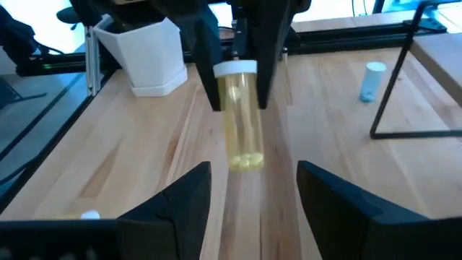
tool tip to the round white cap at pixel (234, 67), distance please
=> 6.4 centimeters
